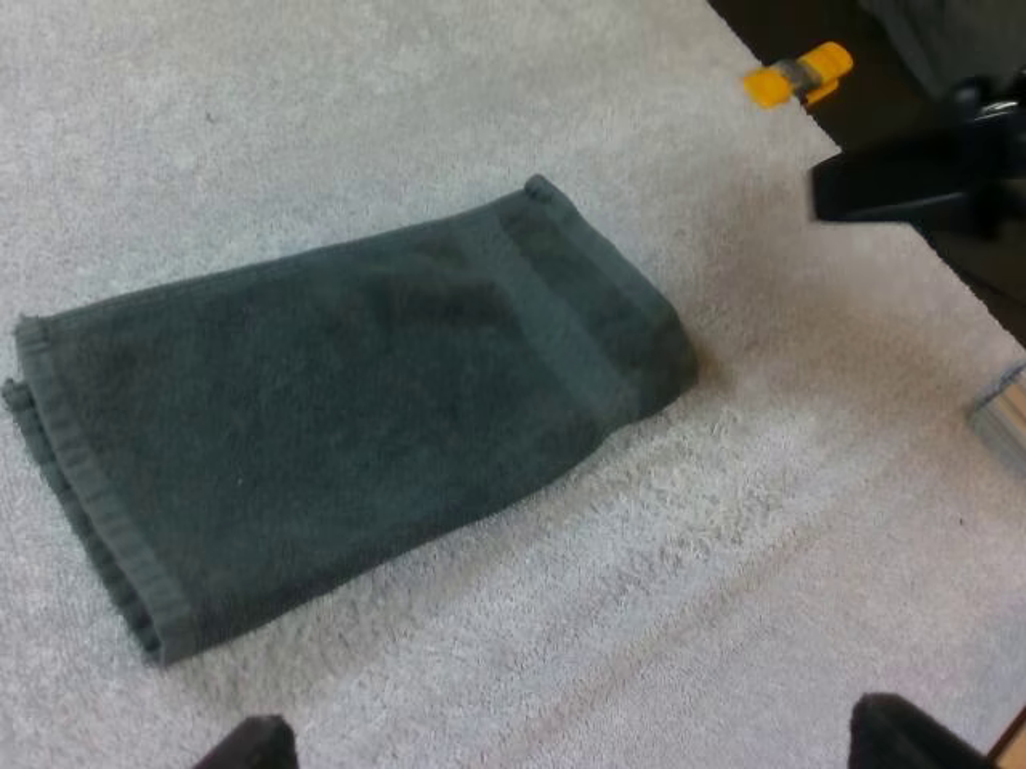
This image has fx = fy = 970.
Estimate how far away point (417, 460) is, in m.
0.399
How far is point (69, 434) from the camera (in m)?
0.350
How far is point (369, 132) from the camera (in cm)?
47.3
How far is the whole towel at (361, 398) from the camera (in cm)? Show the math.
Real span: about 13.6 cm
Opposite edges: (293, 256), (429, 539)
Span in pixels = sqrt((429 - 293)^2 + (539 - 256)^2) = 314 px
Depth = focal length * real span / span in pixels = 970 * 13.6 / 314 = 42.0 cm
